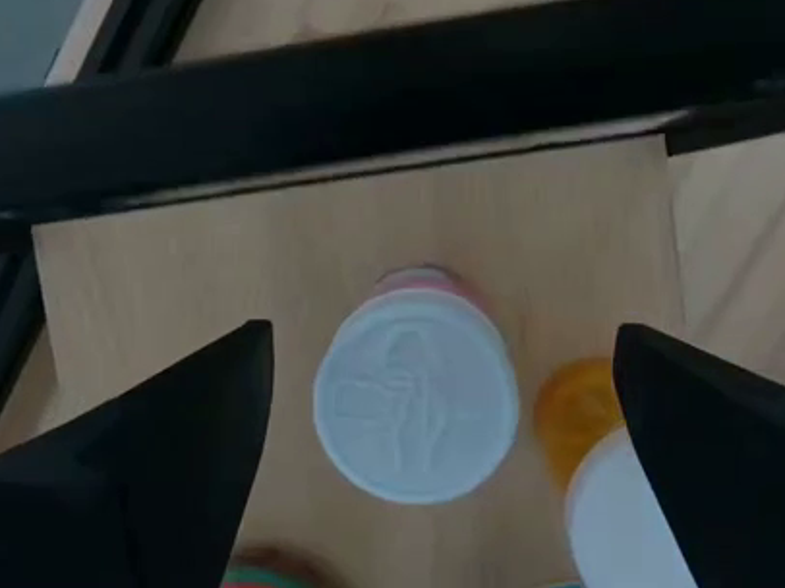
Should the TCP slide left or right to align with the orange bottle near (573,401)? Tell me briefly. Answer: Right, that's it.
Tool tip moves 6.5 centimeters along its heading. Still short of the orange bottle near (573,401) afterwards? (Y/N) Answer: N.
From the fingertips, how would one move along the gripper's axes to arrive at the white-capped bottle near (414,401)? A rough figure will do. Tell me briefly. Answer: 1 centimeter left, 1 centimeter down and 0 centimeters forward to reach the white-capped bottle near (414,401).
For pointing straight at the orange bottle near (573,401), is the needed shift up or down in the camera frame? Tell me briefly. Answer: Down from the camera's view.
